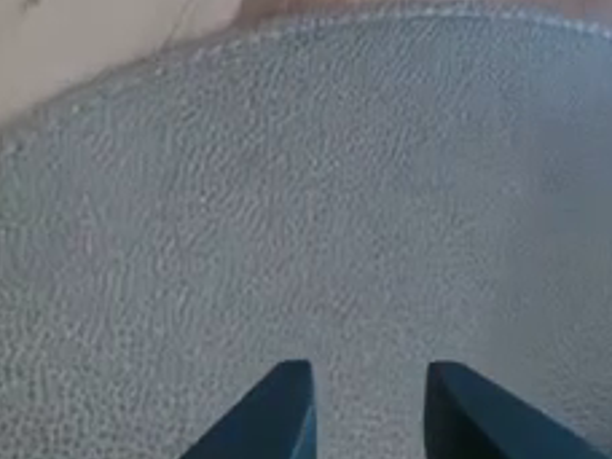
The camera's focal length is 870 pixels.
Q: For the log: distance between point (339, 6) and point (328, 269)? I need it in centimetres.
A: Around 5.4 cm, point to point.
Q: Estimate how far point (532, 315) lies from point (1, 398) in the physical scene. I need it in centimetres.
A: Looks like 9.8 cm.
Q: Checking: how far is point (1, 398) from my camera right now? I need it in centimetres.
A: The depth is 12.0 cm.
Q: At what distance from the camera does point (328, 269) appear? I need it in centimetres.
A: Maybe 15.0 cm.
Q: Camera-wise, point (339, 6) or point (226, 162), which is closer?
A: The closer one is point (226, 162).
